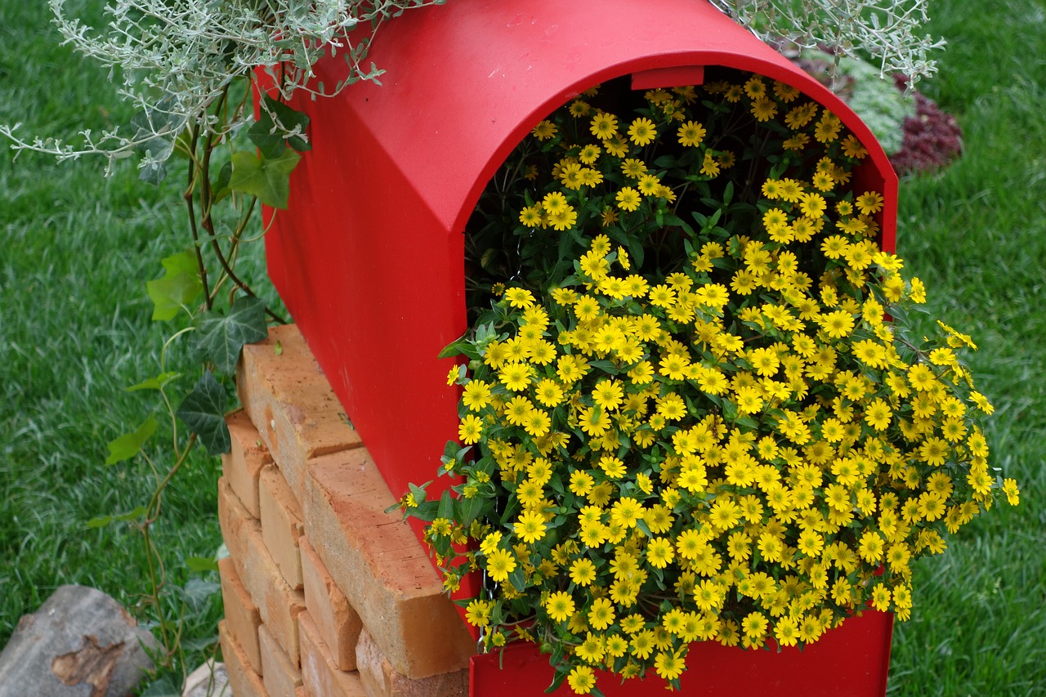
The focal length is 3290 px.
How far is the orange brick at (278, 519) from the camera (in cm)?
279.9
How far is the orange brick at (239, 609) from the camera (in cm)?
300.1
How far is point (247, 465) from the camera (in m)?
2.900
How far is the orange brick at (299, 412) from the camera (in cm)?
277.4
